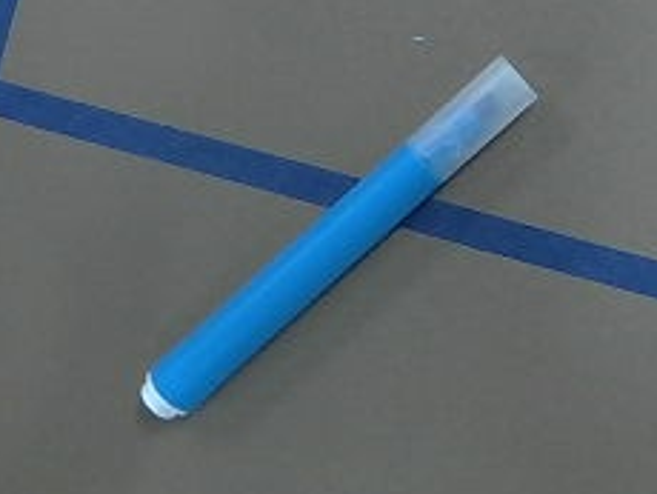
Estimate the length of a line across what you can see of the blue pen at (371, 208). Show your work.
Actual size ≈ 13.1 cm
Edge pixels: (149, 410), (517, 76)
Apparent size = √((517 − 149)² + (410 − 76)²) = 497 px
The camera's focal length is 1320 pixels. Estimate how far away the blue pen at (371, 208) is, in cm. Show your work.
Depth = focal length × actual size ÷ apparent size = 1320 × 13.1 ÷ 497 = 34.8 cm
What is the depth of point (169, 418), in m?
0.355
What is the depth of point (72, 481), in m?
0.361
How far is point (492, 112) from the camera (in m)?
0.352
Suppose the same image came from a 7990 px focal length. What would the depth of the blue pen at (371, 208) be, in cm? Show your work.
Depth = focal length × actual size ÷ apparent size = 7990 × 13.1 ÷ 497 = 210.6 cm
